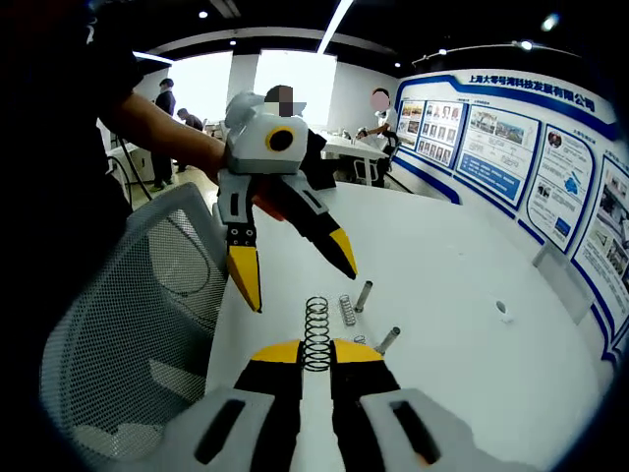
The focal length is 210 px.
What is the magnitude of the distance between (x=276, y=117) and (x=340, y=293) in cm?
27.6

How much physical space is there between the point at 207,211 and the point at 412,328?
1.298ft

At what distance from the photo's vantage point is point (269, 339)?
0.248 m

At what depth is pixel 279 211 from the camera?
0.231m

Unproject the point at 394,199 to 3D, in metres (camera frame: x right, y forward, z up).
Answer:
(0.310, 0.788, 0.180)

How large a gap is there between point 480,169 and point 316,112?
3344mm

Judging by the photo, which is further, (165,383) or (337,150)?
(337,150)

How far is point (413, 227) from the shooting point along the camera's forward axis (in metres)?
0.596

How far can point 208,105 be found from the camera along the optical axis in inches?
131.68

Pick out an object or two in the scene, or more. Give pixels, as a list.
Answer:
- grey mesh chair (127, 324)

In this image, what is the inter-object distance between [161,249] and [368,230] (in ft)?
1.524

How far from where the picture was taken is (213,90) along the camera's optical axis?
318.4 centimetres

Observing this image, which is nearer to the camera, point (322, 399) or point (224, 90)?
point (322, 399)

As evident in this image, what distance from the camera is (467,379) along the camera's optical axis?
0.673ft

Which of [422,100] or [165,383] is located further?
[422,100]

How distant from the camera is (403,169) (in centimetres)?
371.6

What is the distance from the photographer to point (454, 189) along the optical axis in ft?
7.795

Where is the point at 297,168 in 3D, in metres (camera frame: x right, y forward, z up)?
(-0.022, 0.211, 0.080)
